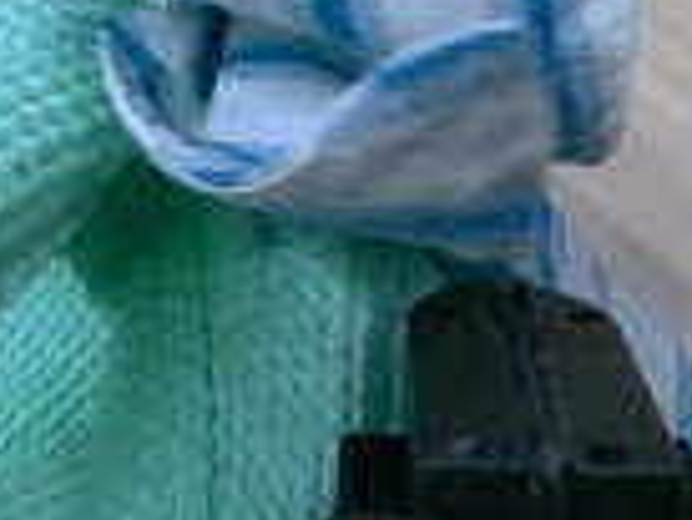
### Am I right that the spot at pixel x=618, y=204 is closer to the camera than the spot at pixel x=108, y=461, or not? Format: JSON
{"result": false}

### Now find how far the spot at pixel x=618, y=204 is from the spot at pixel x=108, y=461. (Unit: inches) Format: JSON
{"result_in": 3.2}

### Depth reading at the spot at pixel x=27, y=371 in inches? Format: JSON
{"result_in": 4.7}

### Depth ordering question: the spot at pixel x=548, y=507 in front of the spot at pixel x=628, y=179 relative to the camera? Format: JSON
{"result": true}

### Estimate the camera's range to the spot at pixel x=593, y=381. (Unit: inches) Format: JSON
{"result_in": 3.4}

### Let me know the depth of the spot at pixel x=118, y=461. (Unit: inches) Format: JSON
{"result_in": 4.3}

